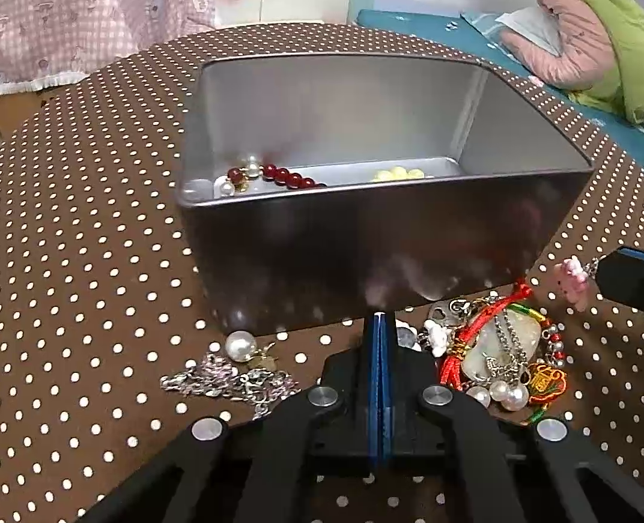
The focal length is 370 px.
- point-to-point distance the grey metal tin at (377, 239)–the spot at (164, 495): 88 millimeters
- farthest of the spot at (507, 205) and the spot at (194, 513): the spot at (507, 205)
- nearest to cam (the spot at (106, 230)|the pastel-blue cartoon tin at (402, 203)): pastel-blue cartoon tin not found
- pixel of the pearl: (240, 346)
